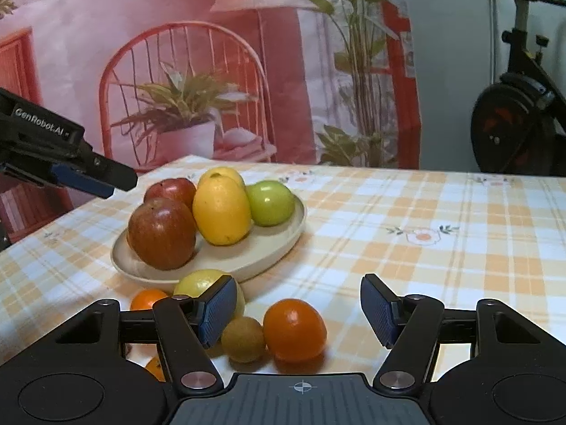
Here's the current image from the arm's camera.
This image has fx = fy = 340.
In a NumPy image array indexed as img[row, col] with row 0 at the top, is the row index of the orange at (295, 331) smaller than that of the green fruit at (270, 198)?
(a) no (b) yes
(a) no
If you rotated this photo by 180 degrees, would the lemon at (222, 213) be the higher of the two, compared with the orange at (295, 331)?
(a) yes (b) no
(b) no
Using a heat-style depth colormap where near is light and far is dark, would the green fruit at (270, 198) or the orange at (295, 331) be the darker patch? Select the orange at (295, 331) or the green fruit at (270, 198).
(a) the orange (b) the green fruit
(b) the green fruit
A rope from the camera is just long enough to reach the orange at (295, 331). Would it reach the green fruit at (270, 198) too?
(a) no (b) yes
(a) no
